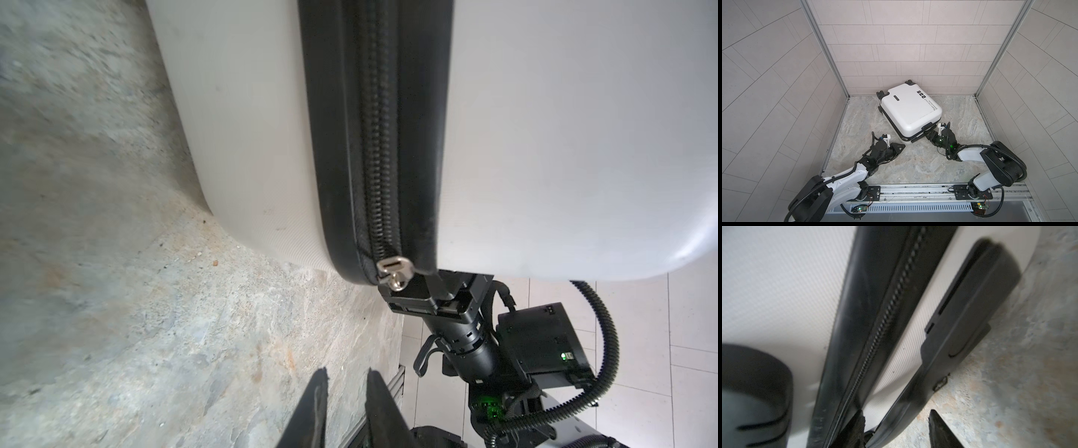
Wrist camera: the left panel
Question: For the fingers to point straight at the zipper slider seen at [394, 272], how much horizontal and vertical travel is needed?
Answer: 18 mm right, 36 mm up

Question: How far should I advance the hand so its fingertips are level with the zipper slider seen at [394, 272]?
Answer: About 16 mm

